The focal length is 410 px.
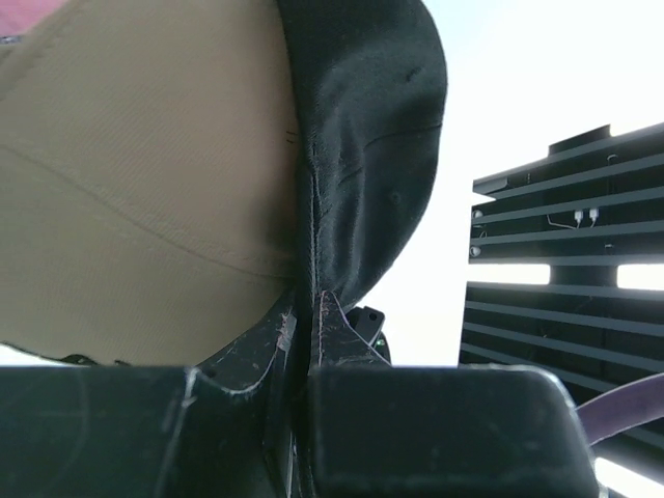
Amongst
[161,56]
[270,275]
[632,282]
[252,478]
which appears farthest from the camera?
[632,282]

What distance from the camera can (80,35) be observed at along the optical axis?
0.123 meters

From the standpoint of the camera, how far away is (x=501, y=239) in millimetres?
2711

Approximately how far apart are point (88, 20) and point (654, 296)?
2231mm

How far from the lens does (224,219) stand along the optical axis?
0.150m

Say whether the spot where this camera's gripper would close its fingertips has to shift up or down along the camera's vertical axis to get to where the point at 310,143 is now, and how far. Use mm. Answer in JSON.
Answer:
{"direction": "up", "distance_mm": 56}

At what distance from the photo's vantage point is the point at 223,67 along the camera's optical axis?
14.0cm

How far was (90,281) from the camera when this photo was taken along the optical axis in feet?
0.506

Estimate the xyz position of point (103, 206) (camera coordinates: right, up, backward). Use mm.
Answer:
(-76, 16, -139)

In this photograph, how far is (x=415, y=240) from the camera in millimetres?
1143

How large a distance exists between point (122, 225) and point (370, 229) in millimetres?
104

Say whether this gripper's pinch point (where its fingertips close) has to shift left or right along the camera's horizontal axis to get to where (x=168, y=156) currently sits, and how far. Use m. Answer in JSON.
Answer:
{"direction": "left", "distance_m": 0.048}

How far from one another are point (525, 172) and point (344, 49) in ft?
9.210

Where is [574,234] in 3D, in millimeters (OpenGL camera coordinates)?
(1359, 98, -2194)

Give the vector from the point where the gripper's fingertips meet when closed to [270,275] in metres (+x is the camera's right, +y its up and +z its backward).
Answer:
(-0.015, 0.008, -0.008)

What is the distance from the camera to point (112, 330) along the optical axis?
167 millimetres

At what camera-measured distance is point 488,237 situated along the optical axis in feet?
9.310

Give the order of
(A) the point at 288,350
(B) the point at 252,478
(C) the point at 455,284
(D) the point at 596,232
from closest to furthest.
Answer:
(B) the point at 252,478, (A) the point at 288,350, (C) the point at 455,284, (D) the point at 596,232

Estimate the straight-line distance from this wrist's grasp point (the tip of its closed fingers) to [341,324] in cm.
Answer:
4.4

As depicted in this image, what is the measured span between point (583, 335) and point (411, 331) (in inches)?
56.16

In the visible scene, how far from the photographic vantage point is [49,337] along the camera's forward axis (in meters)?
0.169

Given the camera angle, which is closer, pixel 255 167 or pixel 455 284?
pixel 255 167

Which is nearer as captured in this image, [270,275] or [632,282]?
[270,275]

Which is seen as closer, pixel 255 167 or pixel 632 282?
pixel 255 167

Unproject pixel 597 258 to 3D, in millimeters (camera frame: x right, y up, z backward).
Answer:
(1380, -30, -2039)

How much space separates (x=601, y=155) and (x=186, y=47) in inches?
100.42

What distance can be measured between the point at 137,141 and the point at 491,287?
2.880 meters
